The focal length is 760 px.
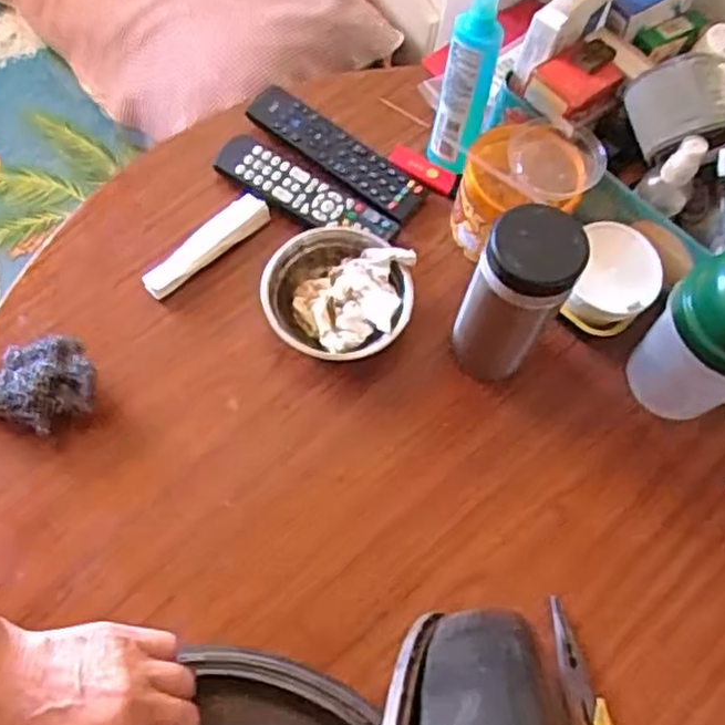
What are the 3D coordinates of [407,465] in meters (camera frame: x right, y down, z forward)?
(0.034, 0.080, 0.624)

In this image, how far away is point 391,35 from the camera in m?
0.894

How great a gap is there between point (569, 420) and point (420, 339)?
0.448ft

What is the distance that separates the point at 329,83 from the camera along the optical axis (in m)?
0.748

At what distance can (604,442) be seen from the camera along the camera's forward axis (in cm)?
64.3

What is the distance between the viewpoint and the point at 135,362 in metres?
0.635

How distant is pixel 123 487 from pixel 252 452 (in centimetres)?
10.5

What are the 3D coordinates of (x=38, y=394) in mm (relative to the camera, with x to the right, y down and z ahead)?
(-254, 25, 578)

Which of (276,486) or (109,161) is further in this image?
(109,161)

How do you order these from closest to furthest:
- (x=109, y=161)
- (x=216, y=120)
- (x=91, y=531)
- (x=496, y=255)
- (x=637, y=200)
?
1. (x=496, y=255)
2. (x=91, y=531)
3. (x=637, y=200)
4. (x=216, y=120)
5. (x=109, y=161)

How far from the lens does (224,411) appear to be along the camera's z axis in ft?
2.042

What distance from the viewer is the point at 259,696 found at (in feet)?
1.652

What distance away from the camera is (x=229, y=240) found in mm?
671

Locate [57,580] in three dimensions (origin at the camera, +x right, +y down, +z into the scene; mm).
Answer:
(-229, 161, 569)

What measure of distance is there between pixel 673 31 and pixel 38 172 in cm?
78.4

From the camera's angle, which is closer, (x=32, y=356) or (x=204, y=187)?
(x=32, y=356)

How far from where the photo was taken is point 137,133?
958 millimetres

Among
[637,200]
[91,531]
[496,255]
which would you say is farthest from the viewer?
[637,200]

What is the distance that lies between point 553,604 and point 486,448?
0.397 feet

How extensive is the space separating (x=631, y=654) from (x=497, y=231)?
0.318 m

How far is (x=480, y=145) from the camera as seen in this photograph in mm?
656

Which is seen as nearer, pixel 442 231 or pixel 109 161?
pixel 442 231

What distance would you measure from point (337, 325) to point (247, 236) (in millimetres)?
120
